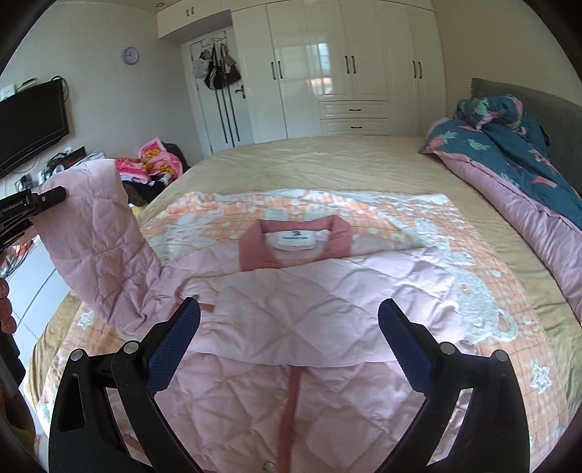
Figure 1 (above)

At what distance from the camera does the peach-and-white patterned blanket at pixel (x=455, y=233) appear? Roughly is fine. Roughly 18 in from the viewpoint.
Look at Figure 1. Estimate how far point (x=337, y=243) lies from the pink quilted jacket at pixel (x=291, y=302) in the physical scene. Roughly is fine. They're about 7 in apart.
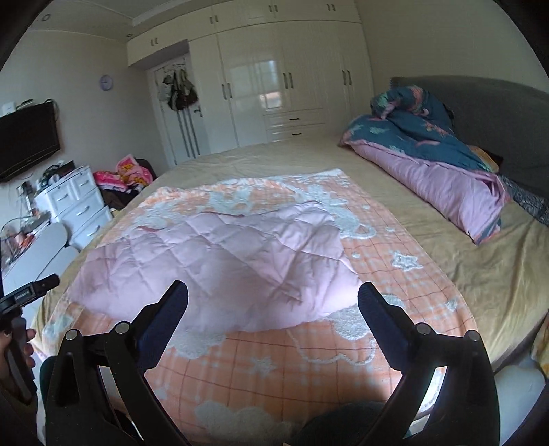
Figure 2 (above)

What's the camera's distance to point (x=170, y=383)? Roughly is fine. Roughly 9 in.
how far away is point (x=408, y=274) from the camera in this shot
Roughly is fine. Its depth is about 13 in.
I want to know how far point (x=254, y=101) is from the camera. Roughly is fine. Point (x=254, y=101) sits about 96 in away.
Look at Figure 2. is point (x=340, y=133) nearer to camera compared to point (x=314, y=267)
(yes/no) No
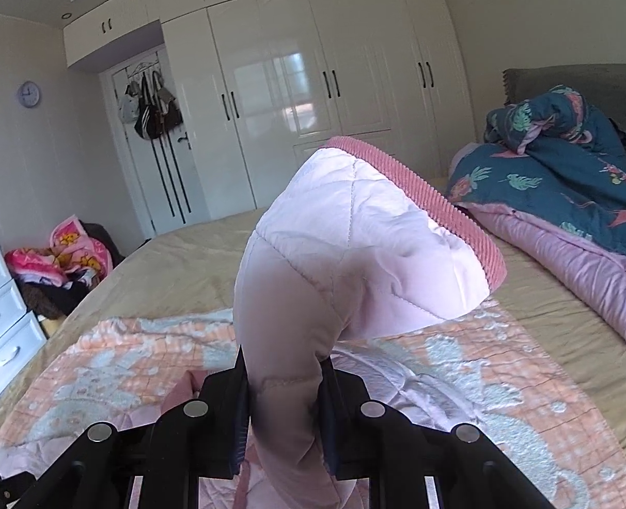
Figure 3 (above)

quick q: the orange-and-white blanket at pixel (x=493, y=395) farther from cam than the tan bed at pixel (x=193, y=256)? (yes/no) No
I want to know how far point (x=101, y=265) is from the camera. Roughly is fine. Approximately 73 in.
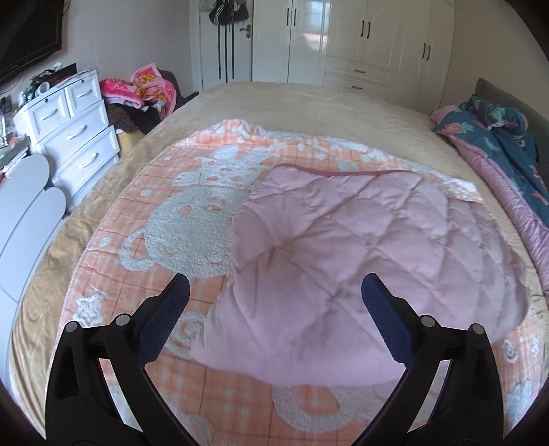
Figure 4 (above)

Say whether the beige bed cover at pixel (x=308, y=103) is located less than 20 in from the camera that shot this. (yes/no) No
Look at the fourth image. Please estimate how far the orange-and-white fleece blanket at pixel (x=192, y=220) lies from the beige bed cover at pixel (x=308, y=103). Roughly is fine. About 33 in.
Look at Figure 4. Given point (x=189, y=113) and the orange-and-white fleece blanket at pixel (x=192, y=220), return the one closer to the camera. The orange-and-white fleece blanket at pixel (x=192, y=220) is closest.
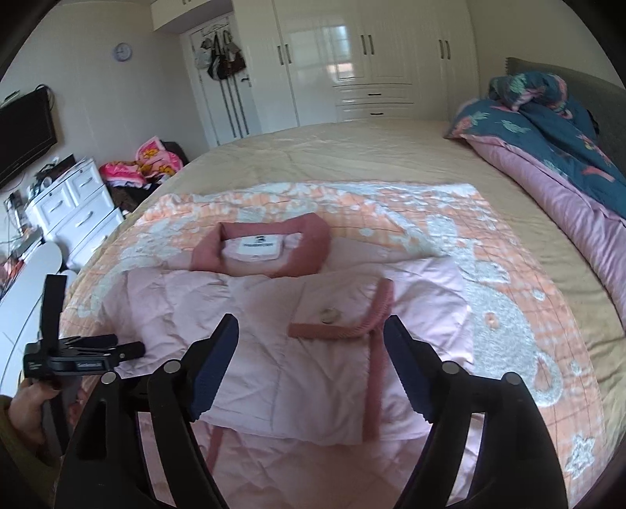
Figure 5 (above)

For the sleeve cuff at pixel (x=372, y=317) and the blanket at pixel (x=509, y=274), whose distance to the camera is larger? The blanket is the farther one.
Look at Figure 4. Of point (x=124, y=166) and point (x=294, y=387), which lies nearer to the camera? Point (x=294, y=387) is closer to the camera.
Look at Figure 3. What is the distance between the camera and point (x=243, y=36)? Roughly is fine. 81 in from the camera.
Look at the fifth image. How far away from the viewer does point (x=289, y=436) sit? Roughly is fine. Approximately 6 in.
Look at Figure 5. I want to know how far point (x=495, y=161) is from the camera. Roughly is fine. Approximately 23 in.
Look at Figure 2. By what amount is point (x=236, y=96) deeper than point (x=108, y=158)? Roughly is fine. Depth difference is 21 in.
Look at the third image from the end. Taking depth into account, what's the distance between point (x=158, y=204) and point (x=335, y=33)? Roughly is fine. Roughly 96 in in a straight line.
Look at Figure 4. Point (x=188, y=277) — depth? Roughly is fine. The depth is 11 in.
